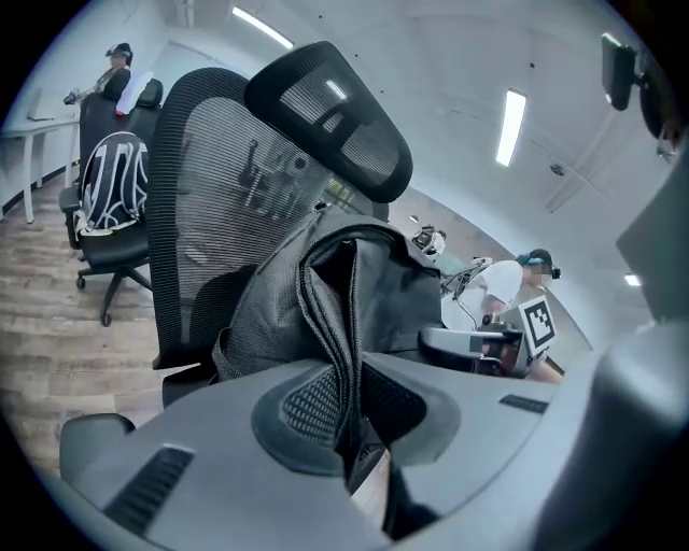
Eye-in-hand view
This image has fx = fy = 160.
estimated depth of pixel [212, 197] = 0.180m
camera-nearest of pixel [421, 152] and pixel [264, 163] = Pixel [264, 163]
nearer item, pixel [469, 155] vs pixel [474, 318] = Pixel [474, 318]
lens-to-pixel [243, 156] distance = 0.182m
